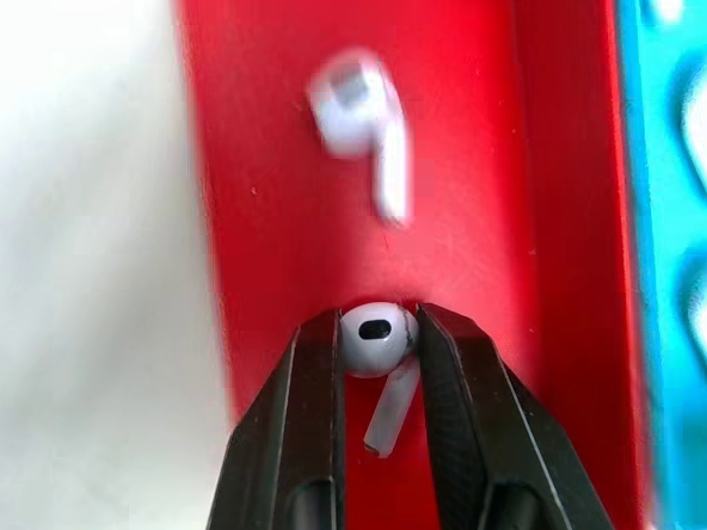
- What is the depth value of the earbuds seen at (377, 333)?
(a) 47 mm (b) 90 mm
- (b)
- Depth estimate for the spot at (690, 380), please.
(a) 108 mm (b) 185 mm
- (a)
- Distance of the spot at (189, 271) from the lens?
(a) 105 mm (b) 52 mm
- (a)
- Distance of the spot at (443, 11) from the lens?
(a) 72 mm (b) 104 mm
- (b)
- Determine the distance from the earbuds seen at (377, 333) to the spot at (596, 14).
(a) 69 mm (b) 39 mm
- (a)
